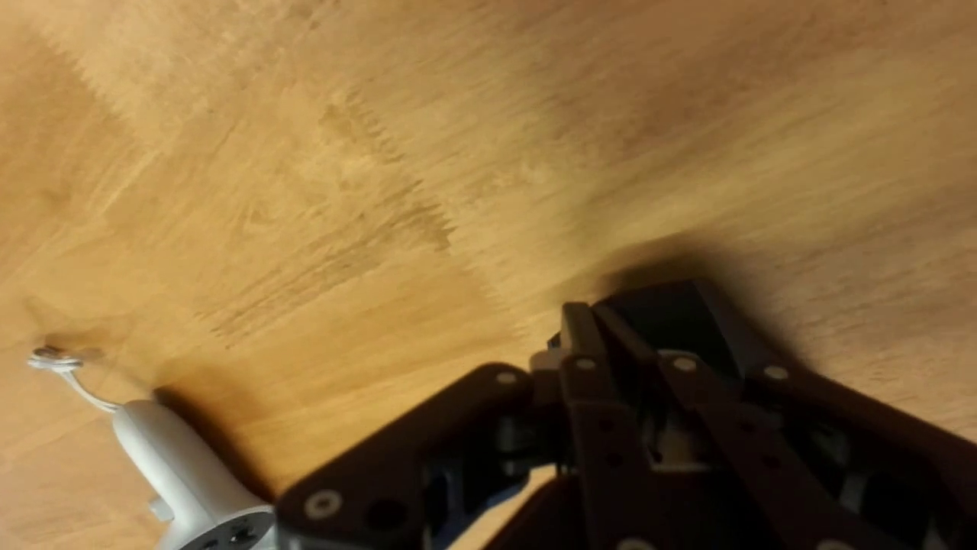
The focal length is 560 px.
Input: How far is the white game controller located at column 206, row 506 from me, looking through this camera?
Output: 28.4 centimeters.
